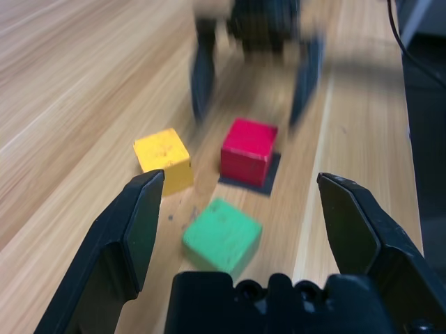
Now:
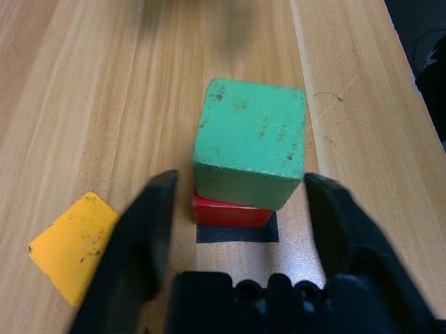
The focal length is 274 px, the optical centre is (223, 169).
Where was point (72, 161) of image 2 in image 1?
[161, 123]
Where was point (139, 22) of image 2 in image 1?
[226, 64]
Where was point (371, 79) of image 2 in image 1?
[373, 126]
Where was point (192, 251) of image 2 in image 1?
[212, 184]
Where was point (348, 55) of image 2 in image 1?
[361, 108]
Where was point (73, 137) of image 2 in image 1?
[165, 112]
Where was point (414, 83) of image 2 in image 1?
[409, 136]
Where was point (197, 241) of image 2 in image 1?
[217, 181]
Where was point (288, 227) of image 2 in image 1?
[278, 190]
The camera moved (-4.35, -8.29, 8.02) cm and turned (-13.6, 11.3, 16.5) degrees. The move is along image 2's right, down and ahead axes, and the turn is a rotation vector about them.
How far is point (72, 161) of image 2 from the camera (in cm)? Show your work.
In image 1: (161, 123)
Lens distortion: small
Without the rotation = (161, 123) rotated by (13.6, -11.3, -16.5) degrees = (72, 78)
Parallax in y = 78 - 161 = -83 px
Pixels from centre = 78 - 169 = -91 px
Depth = (focal length × move down - pixels from centre × move ahead) / parallax = (274 × (-8.29) - (-91) × 8.02) / (-83) = (-2271.46 - (-729.82)) / (-83) = -1541.64 / (-83) = 18.6 cm
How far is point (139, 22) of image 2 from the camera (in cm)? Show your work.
In image 1: (226, 64)
Lens distortion: small
Without the rotation = (226, 64) rotated by (13.6, -11.3, -16.5) degrees = (123, -11)
Parallax in y = -11 - 22 = -33 px
Pixels from centre = -11 - 169 = -180 px
Depth = (focal length × move down - pixels from centre × move ahead) / parallax = (274 × (-8.29) - (-180) × 8.02) / (-33) = (-2271.46 - (-1443.6)) / (-33) = -827.86 / (-33) = 25.1 cm
